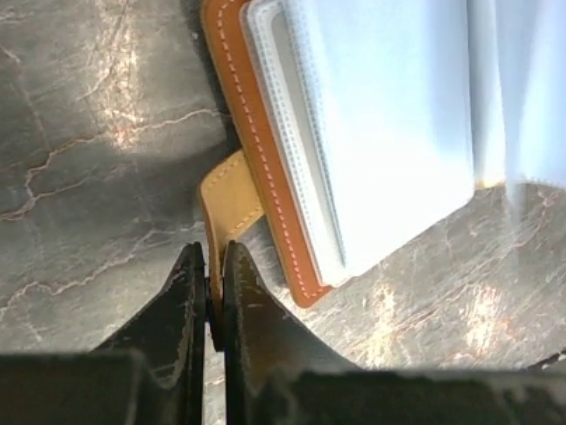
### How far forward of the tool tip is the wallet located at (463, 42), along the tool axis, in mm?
54

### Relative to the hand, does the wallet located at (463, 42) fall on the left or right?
right

